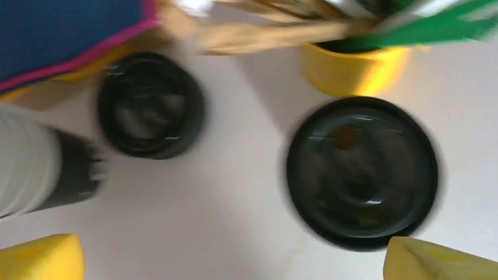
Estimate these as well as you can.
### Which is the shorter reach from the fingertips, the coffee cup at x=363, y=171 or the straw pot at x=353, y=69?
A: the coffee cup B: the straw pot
A

